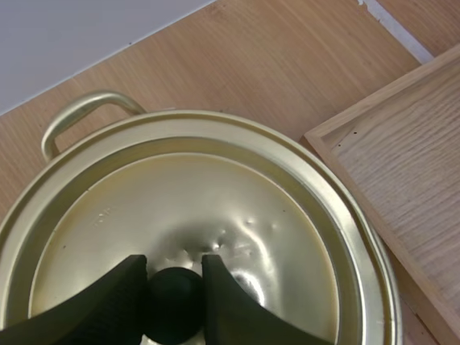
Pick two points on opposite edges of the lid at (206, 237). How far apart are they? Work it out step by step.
True size: about 16.7 cm
Endpoints: (8, 215), (386, 258)
Size in the image = sqrt((386 - 8)^2 + (258 - 215)^2) = 380 px
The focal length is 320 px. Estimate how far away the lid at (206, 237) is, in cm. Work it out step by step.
Distance from the camera = focal length * true size / size in the image = 320 * 16.7 / 380 = 14.1 cm
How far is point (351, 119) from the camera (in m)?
0.21
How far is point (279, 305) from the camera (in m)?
0.13
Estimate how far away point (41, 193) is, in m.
0.14
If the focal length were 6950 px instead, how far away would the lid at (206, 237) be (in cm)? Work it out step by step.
Distance from the camera = focal length * true size / size in the image = 6950 * 16.7 / 380 = 305.4 cm
